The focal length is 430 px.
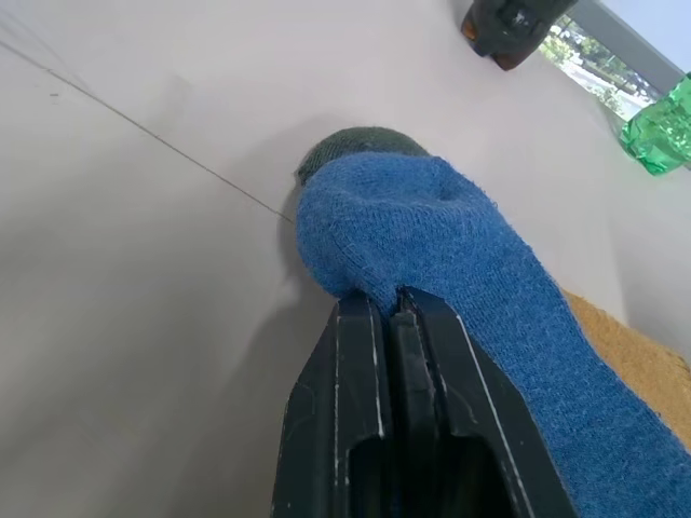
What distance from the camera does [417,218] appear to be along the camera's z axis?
100 millimetres

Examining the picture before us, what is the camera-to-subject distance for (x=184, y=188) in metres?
0.116

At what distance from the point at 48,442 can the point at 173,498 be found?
0.077 ft

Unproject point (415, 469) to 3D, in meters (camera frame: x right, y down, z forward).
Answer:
(0.011, 0.030, 0.060)

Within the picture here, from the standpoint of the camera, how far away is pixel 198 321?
0.096 m

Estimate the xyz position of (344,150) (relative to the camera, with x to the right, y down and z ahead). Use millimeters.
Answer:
(1, -36, 140)

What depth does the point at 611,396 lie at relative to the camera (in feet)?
0.329

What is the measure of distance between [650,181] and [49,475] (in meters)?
0.417

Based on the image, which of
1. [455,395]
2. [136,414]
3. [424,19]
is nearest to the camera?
[455,395]

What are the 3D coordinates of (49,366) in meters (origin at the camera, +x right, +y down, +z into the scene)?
(-0.055, 0.020, 0.079)

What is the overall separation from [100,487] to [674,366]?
0.177 m

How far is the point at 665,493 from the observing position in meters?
0.094

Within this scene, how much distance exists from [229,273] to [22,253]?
0.142 feet

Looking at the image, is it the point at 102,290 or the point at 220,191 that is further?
the point at 220,191

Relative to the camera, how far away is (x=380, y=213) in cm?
9.5

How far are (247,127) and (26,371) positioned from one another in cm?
9.6

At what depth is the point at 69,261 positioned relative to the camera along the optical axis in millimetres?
91

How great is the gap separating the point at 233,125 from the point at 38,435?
102 mm

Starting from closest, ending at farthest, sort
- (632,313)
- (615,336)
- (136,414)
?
(136,414) < (615,336) < (632,313)

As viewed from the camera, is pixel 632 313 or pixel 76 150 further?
pixel 632 313

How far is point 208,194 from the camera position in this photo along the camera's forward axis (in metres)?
0.119

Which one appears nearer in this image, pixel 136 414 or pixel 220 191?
pixel 136 414

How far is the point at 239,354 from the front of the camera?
9.6cm
